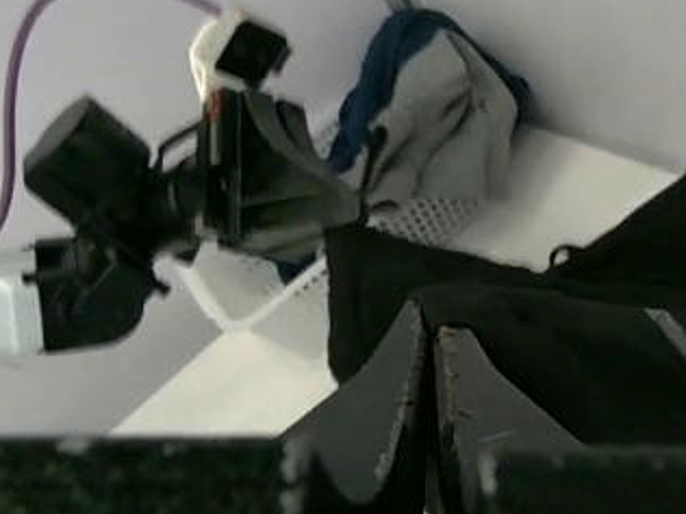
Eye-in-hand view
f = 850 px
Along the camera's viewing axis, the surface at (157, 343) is 41.4 in out.
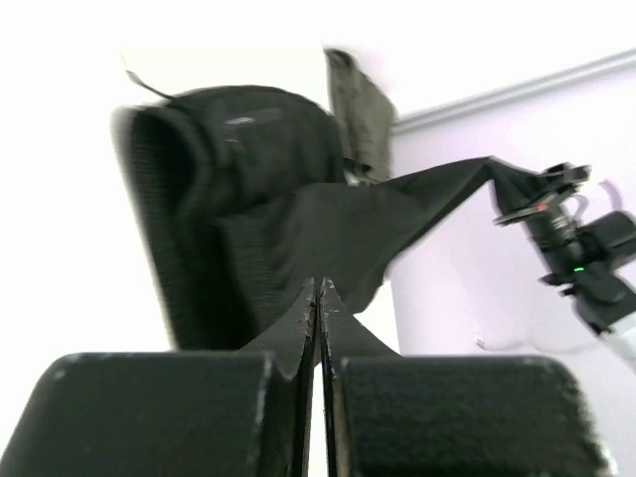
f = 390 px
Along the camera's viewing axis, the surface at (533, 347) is 29.9 in out.
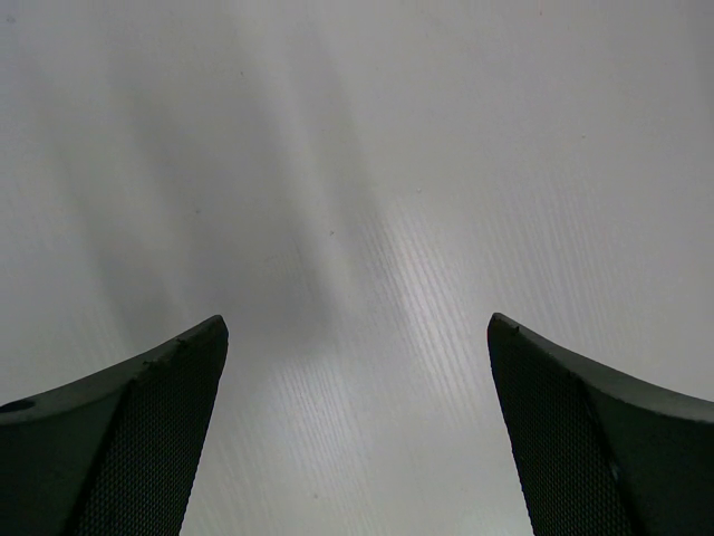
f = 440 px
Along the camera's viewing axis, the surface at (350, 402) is 9.4 in out.
